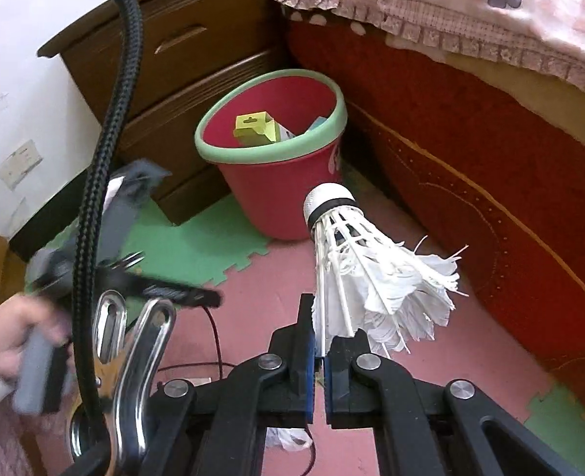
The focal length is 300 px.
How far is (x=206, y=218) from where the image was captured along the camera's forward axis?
67.4cm

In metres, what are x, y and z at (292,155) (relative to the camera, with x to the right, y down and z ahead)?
(-0.001, -0.111, 0.393)

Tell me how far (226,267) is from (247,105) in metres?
0.319

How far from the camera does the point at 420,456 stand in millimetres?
45

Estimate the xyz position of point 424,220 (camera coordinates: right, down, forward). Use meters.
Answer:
(0.226, -0.029, 0.475)

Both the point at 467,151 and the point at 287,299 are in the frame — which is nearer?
the point at 467,151

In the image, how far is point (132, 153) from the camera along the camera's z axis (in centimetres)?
49.4

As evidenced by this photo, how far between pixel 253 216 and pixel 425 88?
36.2cm

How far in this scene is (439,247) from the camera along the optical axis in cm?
50.0

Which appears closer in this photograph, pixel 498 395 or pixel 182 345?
pixel 498 395

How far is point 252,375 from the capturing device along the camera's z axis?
0.078m

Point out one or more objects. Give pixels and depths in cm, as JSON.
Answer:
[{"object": "pink quilt", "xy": [516, 5], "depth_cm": 14.0}, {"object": "brown wooden dresser", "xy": [185, 58], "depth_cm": 41.4}, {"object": "worn white shuttlecock", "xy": [365, 273], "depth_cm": 11.7}]

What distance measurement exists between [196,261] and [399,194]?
0.429 metres

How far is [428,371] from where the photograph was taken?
1.323 ft

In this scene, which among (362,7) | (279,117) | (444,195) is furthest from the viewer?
(279,117)

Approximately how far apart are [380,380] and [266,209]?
442mm

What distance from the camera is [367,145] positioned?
1.710 feet

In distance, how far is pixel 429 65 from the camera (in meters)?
0.275
